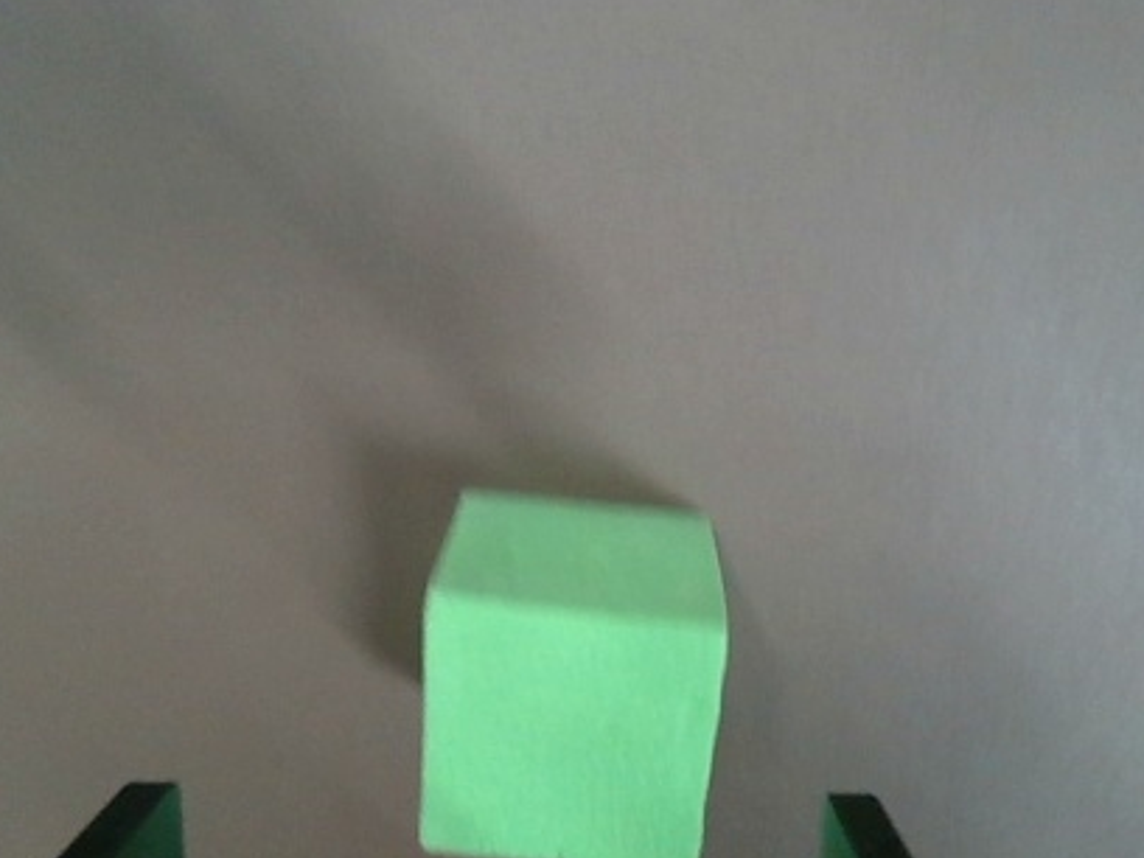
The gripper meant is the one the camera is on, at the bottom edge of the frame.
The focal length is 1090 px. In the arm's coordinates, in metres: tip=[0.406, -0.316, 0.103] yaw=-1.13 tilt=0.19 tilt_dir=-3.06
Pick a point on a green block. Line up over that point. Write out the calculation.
Green block: pixel (573, 609)
Where the gripper would land: (536, 687)
Error right in the picture ≈ 0.007 m
Error up in the picture ≈ 0.015 m
Picture right, in the arm's axes = (cos(yaw), sin(yaw)) = (cos(-1.13), sin(-1.13)) = (0.427, -0.904)
Picture up, in the arm's axes = (-sin(yaw), cos(yaw)) = (0.904, 0.427)
Move = error right × picture right + error up × picture up = 0.007 × (0.427, -0.904) + 0.015 × (0.904, 0.427) = (0.017, 0.000) m
Target = tip + move = (0.406, -0.316) + (0.017, 0.000) = (0.423, -0.316) m
Distance to move = √(0.017² + 0.000²) = 0.017 m
Lined up to begin with (within 0.02 m)? 0.017 < 0.02, so yes
